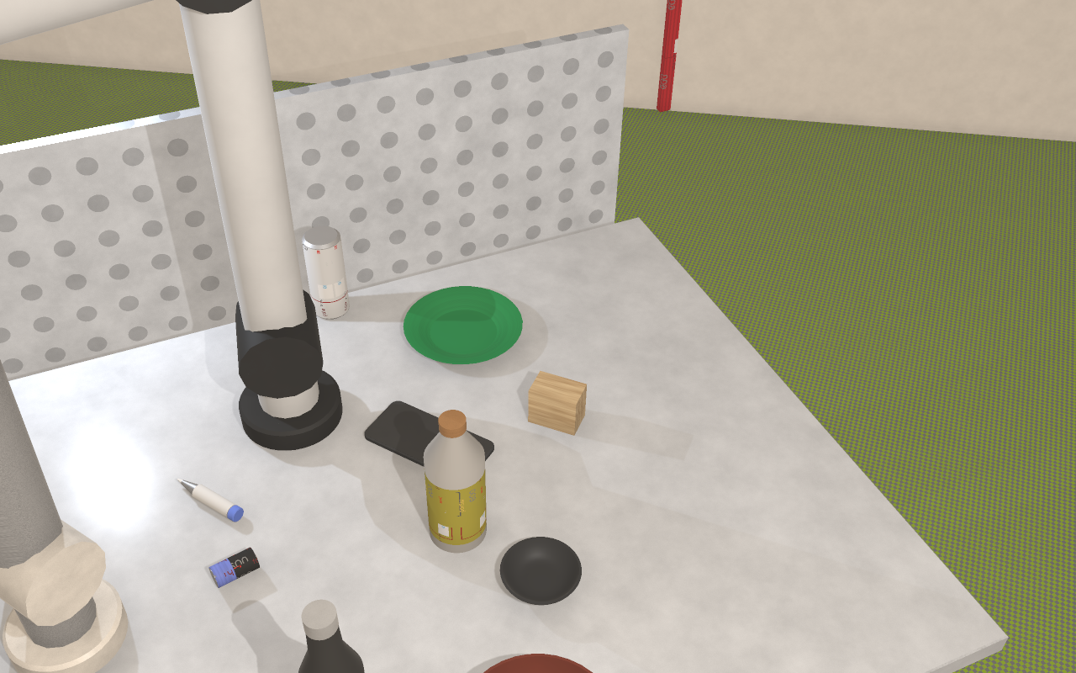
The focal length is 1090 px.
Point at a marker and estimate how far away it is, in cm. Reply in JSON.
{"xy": [213, 500], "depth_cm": 130.9}
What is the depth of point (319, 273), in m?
1.52
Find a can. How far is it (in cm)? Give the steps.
Location: (326, 272)
Opposite edges: (319, 226), (332, 318)
Size in the image = √((332 - 319)² + (318 - 226)²) = 93 px
Actual size ≈ 13.8 cm
Depth = focal length · actual size / size in the image = 1090 · 13.8 / 93 = 161.7 cm
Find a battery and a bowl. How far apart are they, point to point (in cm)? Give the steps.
Battery: pixel (234, 567), depth ≈ 123.1 cm
Bowl: pixel (540, 570), depth ≈ 125.8 cm
Gap across the image ≈ 34.5 cm
Depth gap = 125.8 - 123.1 = 2.7 cm
Total distance = √(gap across the image² + depth gap²) = √(34.5² + 2.7²) = 34.6 cm
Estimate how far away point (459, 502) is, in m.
1.22
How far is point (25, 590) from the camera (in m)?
1.04
